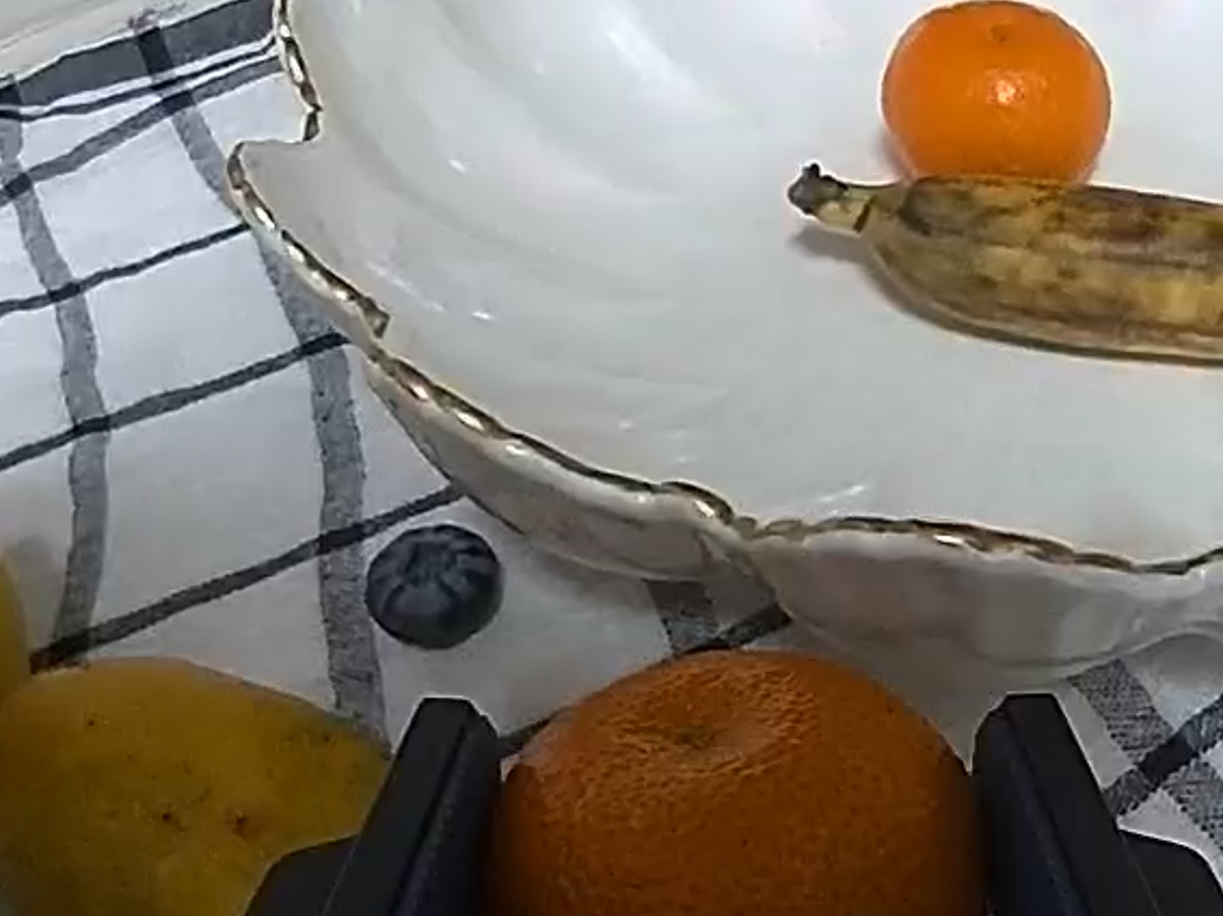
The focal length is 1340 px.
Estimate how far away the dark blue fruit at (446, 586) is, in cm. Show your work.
Physical span ≈ 2.4 cm
Opposite edges: (361, 586), (504, 586)
Span in pixels = 504 − 361 = 143 px
Depth = focal length × physical span / span in pixels = 1340 × 2.4 / 143 = 22.5 cm
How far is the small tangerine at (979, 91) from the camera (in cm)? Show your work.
Physical span ≈ 4.6 cm
Opposite edges: (882, 91), (1111, 91)
Span in pixels = 1111 − 882 = 229 px
Depth = focal length × physical span / span in pixels = 1340 × 4.6 / 229 = 26.9 cm
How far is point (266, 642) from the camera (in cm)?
21.5
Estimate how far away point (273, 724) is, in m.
0.165
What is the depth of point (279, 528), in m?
0.235
